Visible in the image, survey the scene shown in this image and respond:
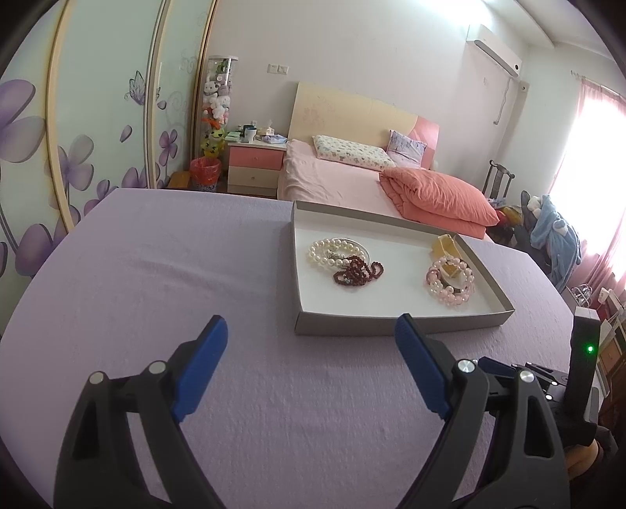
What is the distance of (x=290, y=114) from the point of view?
6.174 feet

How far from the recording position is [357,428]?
153 mm

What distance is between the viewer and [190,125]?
1.689m

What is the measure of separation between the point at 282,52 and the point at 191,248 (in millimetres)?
2121

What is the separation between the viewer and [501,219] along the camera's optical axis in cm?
178.4

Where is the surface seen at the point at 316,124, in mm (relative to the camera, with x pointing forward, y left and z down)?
(1905, -37, -1157)

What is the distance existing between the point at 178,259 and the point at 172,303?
0.066 meters

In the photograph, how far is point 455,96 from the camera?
5.965 feet

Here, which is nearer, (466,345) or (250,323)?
(250,323)

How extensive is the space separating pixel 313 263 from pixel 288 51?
7.010ft

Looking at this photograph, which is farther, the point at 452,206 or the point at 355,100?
the point at 355,100

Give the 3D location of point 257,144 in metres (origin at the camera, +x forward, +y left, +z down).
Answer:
(1.704, 0.426, -0.869)

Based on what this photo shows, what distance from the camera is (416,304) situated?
281mm

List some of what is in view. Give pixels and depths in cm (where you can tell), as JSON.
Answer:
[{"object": "pink nightstand", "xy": [256, 166], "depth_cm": 181.6}, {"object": "white pearl bracelet", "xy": [333, 251]}, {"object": "bed", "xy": [352, 176], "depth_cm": 155.4}, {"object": "grey cardboard tray", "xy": [352, 325], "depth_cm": 21.1}, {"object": "pink bead bracelet", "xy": [450, 284]}]

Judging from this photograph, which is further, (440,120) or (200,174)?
(440,120)

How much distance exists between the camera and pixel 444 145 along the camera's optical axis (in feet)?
7.184

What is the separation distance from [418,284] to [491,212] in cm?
134.9

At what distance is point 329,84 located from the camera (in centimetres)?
173.8
